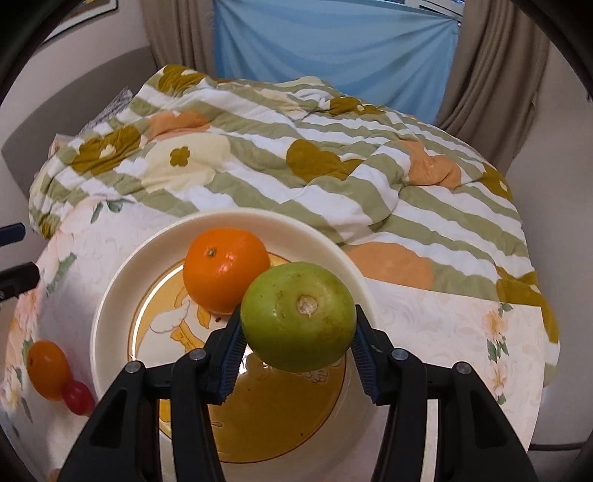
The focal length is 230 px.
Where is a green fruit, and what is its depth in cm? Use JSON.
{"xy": [297, 310], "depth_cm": 8.4}
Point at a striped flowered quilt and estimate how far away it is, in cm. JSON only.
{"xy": [421, 213], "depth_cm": 48.6}
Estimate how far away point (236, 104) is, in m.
0.610
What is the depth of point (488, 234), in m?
0.438
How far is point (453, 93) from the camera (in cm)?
68.0
